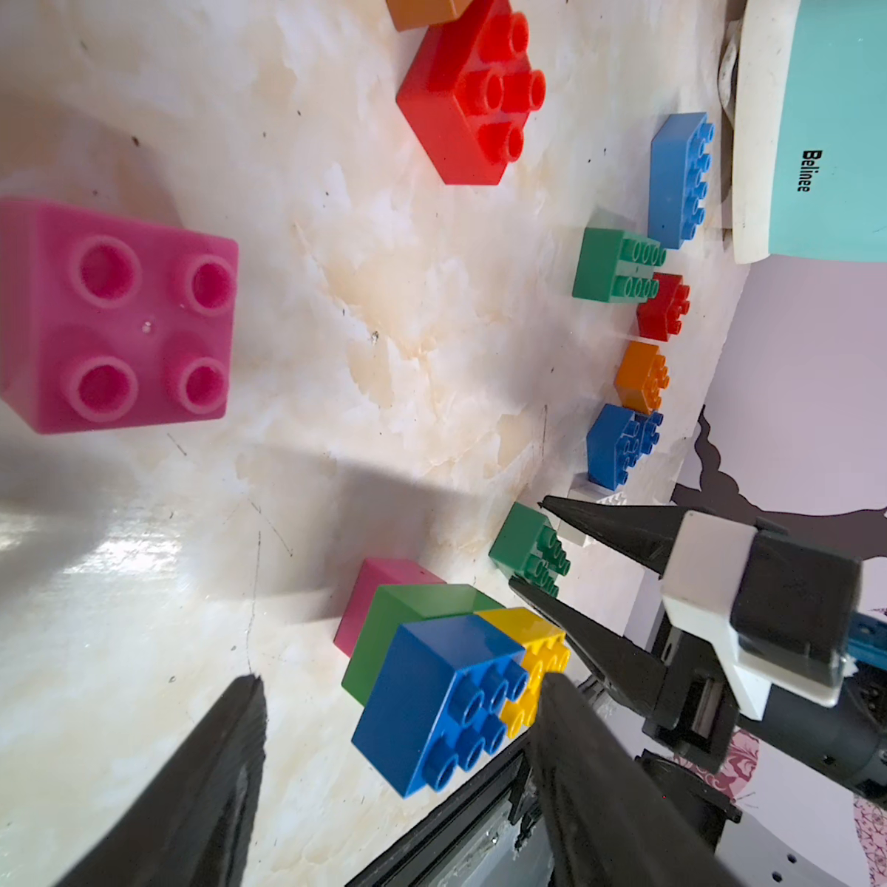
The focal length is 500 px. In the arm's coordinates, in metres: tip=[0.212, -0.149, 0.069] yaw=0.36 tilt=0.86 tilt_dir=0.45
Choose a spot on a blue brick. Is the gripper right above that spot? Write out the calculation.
Blue brick: at (451, 675)
Going straight down, the gripper lands at: (229, 574)
Gap right in the image ≈ 0.024 m
Gap up in the image ≈ -0.014 m
Image right, in the arm's axes = (cos(yaw), sin(yaw)) = (cos(0.36), sin(0.36)) = (0.936, 0.352)
Image up, in the arm's axes = (-sin(yaw), cos(yaw)) = (-0.352, 0.936)
Move = gap right × image right + gap up × image up = 0.024 × (0.936, 0.352) + (-0.014) × (-0.352, 0.936) = (0.027, -0.005) m
Goal = tip + move = (0.212, -0.149) + (0.027, -0.005) = (0.239, -0.154) m
Length of the move = √(0.027² + (-0.005)²) = 0.027 m
Lined up (within 0.02 m)? 0.027 ≥ 0.02, so no
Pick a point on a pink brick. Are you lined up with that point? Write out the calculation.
Pink brick: at (116, 290)
Going straight down, the gripper lands at: (229, 574)
Gap right in the image ≈ -0.023 m
Gap up in the image ≈ 0.073 m
Image right, in the arm's axes = (cos(yaw), sin(yaw)) = (cos(0.36), sin(0.36)) = (0.936, 0.352)
Image up, in the arm's axes = (-sin(yaw), cos(yaw)) = (-0.352, 0.936)
Move = gap right × image right + gap up × image up = -0.023 × (0.936, 0.352) + 0.073 × (-0.352, 0.936) = (-0.047, 0.060) m
Goal = tip + move = (0.212, -0.149) + (-0.047, 0.060) = (0.165, -0.089) m
Length of the move = √((-0.047)² + 0.060²) = 0.076 m
Lined up (within 0.02 m)? 0.076 ≥ 0.02, so no
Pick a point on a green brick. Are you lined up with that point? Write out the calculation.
Green brick: at (530, 556)
Going straight down, the gripper lands at: (229, 574)
Gap right in the image ≈ 0.150 m
Gap up in the image ≈ -0.070 m, after correcting for the viewing angle (in raw pixels, the point is above the landing spot)
Image right, in the arm's axes = (cos(yaw), sin(yaw)) = (cos(0.36), sin(0.36)) = (0.936, 0.352)
Image up, in the arm's axes = (-sin(yaw), cos(yaw)) = (-0.352, 0.936)
Move = gap right × image right + gap up × image up = 0.150 × (0.936, 0.352) + (-0.070) × (-0.352, 0.936) = (0.165, -0.013) m
Goal = tip + move = (0.212, -0.149) + (0.165, -0.013) = (0.377, -0.162) m
Length of the move = √(0.165² + (-0.013)²) = 0.166 m
Lined up (within 0.02 m)? 0.166 ≥ 0.02, so no
